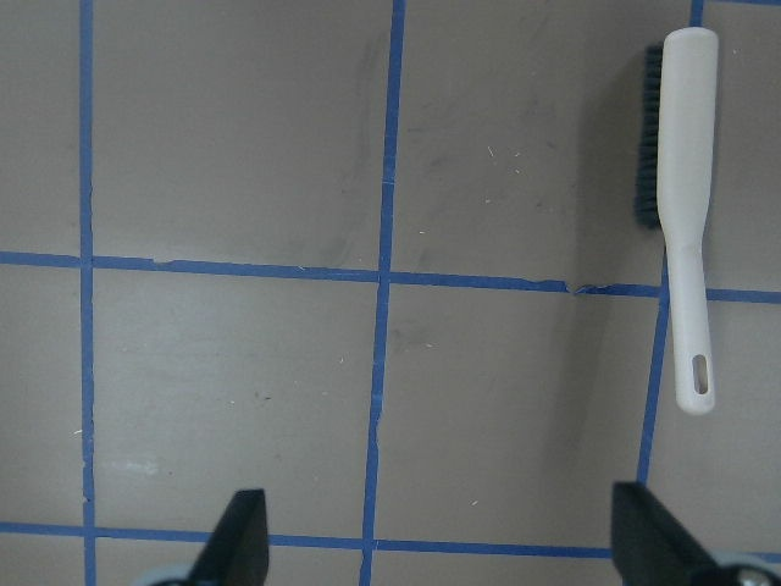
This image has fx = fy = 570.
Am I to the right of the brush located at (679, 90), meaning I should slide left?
no
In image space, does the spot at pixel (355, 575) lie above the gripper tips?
no
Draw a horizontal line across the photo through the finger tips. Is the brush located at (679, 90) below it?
no
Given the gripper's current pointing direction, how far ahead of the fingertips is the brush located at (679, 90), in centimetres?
26
